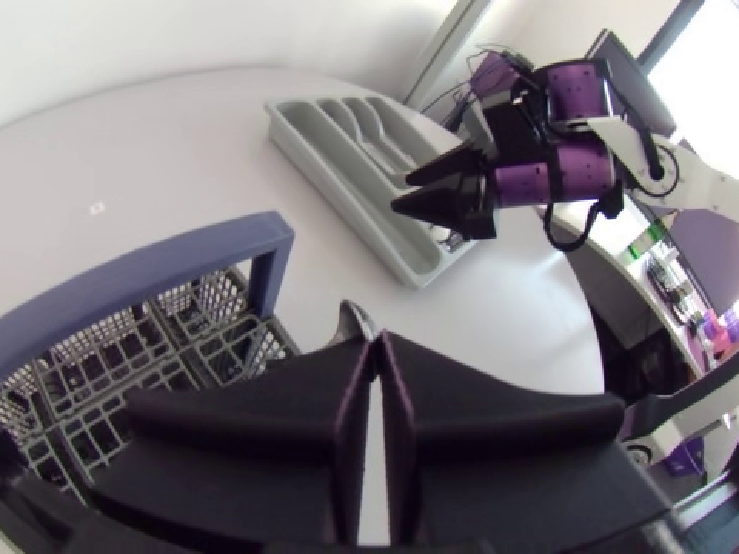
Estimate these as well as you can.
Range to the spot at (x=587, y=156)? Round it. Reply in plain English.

Measured from the camera, the spot at (x=587, y=156) is 23 centimeters away.

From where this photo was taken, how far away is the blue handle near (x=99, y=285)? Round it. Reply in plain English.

The blue handle near (x=99, y=285) lies at roughly 9 centimeters from the camera.

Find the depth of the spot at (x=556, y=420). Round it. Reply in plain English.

The estimated depth of the spot at (x=556, y=420) from the camera is 4 centimeters.

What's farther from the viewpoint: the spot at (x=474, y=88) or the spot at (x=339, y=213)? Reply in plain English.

When the spot at (x=474, y=88) and the spot at (x=339, y=213) are compared by camera distance, the farther is the spot at (x=474, y=88).

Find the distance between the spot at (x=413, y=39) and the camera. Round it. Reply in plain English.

Seen from the camera, the spot at (x=413, y=39) lies at a depth of 97 centimeters.

